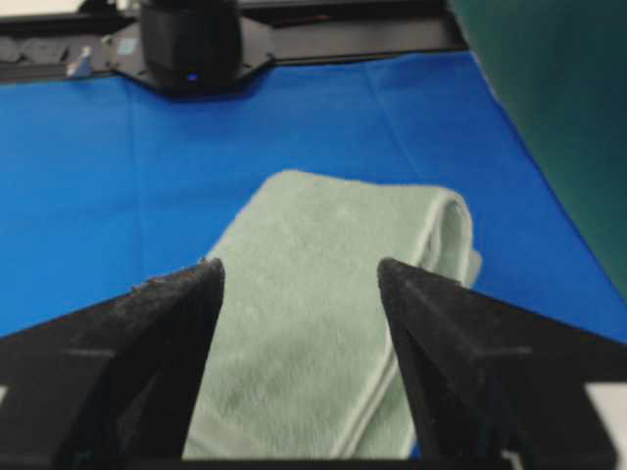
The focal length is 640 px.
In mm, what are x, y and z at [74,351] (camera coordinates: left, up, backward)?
(33, -15, -88)

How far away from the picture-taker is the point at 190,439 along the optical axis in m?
0.386

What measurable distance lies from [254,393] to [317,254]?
0.479ft

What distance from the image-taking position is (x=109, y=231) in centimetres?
55.9

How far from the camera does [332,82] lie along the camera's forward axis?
0.759m

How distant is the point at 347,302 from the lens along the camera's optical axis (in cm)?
47.9

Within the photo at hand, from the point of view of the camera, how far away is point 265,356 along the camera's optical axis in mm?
438

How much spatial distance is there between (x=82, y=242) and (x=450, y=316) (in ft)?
1.625

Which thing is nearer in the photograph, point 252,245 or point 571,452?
point 571,452

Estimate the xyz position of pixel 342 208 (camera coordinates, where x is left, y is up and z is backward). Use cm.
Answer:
(-2.8, 3.1, -54.1)

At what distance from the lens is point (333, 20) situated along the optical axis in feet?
2.841

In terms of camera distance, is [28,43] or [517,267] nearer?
[517,267]

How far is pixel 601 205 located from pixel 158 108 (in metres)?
0.464

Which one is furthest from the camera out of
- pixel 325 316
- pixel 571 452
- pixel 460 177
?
pixel 460 177

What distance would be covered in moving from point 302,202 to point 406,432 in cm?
22.4

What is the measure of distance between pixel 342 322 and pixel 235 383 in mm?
92

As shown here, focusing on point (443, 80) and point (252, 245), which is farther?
point (443, 80)

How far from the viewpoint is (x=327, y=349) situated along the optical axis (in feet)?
1.461

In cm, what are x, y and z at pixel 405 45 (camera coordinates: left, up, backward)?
(-12.4, 25.8, -82.6)

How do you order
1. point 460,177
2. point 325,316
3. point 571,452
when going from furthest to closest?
point 460,177, point 325,316, point 571,452

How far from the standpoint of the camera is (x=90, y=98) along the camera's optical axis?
70.8 cm

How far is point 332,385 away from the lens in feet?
1.382

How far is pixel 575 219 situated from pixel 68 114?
21.02 inches
